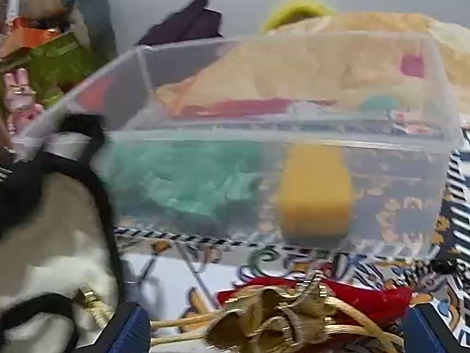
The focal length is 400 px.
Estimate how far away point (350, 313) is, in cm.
11.9
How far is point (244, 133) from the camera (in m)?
0.17
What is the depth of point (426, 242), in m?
0.19
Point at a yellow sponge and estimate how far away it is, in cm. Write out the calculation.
Position in the image: (315, 191)
Edge pixels: (279, 191), (352, 191)
Apparent size = 352 - 279 = 73 px
Real size ~ 3.5 cm
Depth = focal length * real size / apparent size = 400 * 3.5 / 73 = 19.2 cm
